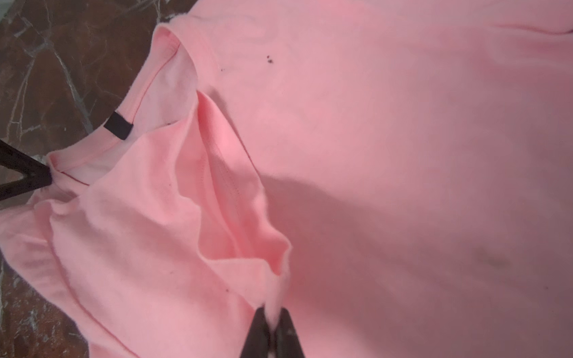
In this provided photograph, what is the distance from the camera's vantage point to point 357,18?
6.42 inches

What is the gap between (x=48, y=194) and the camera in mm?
187

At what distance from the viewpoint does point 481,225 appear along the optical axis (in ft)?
0.412

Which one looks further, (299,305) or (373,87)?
(373,87)

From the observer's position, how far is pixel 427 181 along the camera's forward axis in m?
0.131

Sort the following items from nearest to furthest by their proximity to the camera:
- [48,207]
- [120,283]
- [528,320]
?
[528,320], [120,283], [48,207]

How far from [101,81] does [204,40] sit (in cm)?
11.9

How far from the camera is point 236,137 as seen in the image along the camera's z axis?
0.523 feet

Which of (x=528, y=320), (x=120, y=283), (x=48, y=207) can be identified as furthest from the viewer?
(x=48, y=207)

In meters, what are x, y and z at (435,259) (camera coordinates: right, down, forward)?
(0.076, 0.040, 0.124)

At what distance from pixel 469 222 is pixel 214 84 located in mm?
183

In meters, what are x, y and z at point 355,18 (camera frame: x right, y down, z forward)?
(0.046, -0.102, 0.164)

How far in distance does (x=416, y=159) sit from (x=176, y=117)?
6.70 inches

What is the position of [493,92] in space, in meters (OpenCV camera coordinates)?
(0.113, -0.044, 0.137)

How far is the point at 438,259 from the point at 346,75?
114mm

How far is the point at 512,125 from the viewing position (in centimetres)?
13.2

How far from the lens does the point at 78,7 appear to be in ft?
0.800

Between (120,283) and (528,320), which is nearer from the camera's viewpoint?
(528,320)

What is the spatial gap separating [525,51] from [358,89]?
8.6 cm

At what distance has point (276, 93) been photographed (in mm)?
164

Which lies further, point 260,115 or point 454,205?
point 260,115

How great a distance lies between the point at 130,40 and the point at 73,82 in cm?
7.4

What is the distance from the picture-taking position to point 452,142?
0.441 ft
